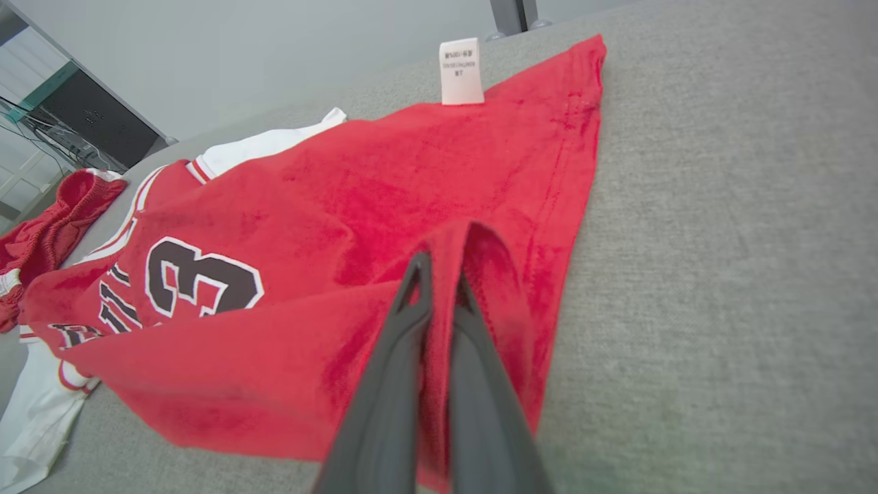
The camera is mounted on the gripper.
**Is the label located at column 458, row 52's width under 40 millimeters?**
yes

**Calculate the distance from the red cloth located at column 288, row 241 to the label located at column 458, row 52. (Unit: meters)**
Roughly 0.127 meters.

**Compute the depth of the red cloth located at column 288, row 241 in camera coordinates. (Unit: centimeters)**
Estimated at 16.5 centimeters.

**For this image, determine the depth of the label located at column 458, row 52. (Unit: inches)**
I'd say 6.6 inches.

